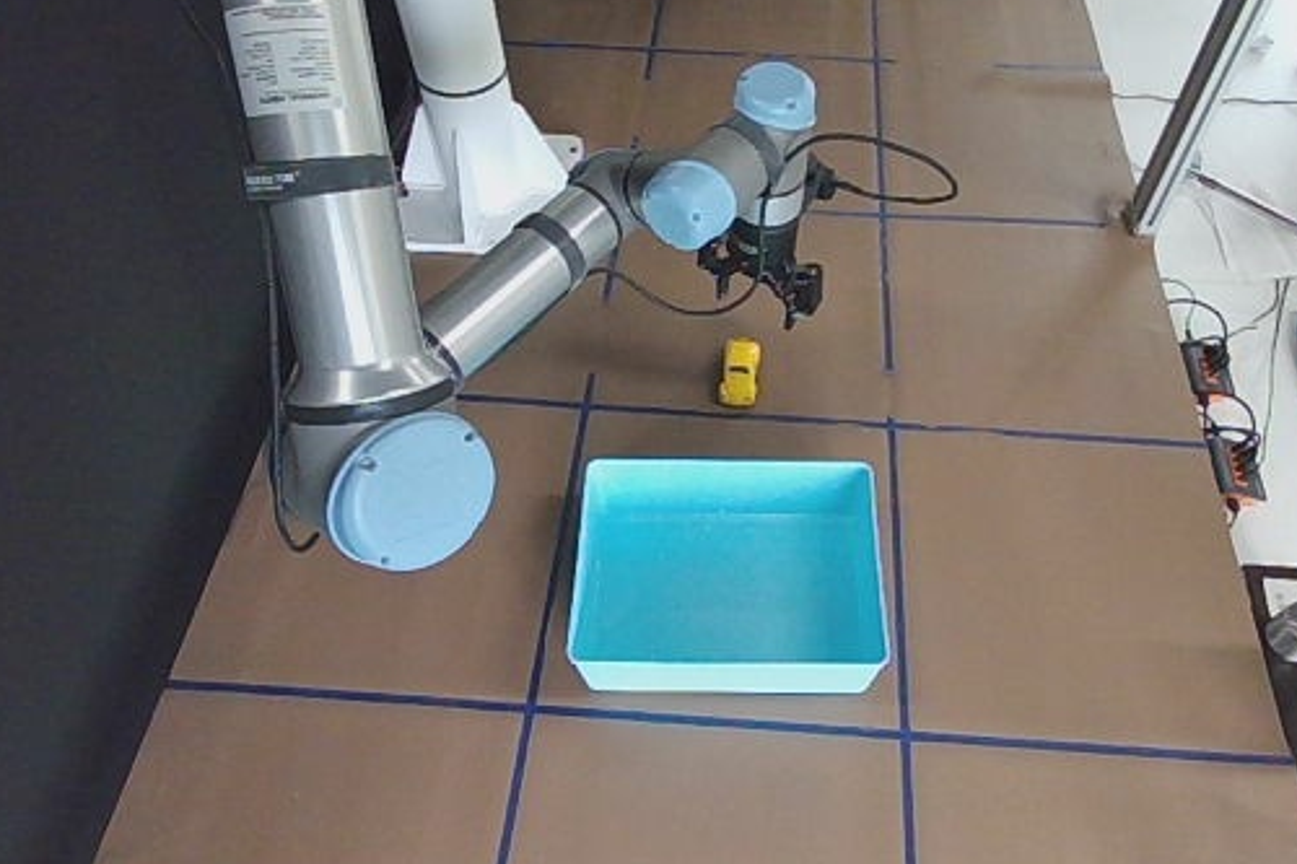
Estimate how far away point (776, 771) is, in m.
0.986
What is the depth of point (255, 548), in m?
1.129
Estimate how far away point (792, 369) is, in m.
1.295
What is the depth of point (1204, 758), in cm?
99.5
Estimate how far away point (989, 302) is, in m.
1.363
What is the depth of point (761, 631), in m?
1.065
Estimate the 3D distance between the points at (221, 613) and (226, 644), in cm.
4.3
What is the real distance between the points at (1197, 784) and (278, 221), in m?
0.986
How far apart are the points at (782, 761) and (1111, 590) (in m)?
0.435
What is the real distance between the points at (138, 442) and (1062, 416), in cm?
112.8
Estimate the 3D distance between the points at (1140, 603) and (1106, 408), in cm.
28.3
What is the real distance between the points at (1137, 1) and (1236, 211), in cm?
64.8
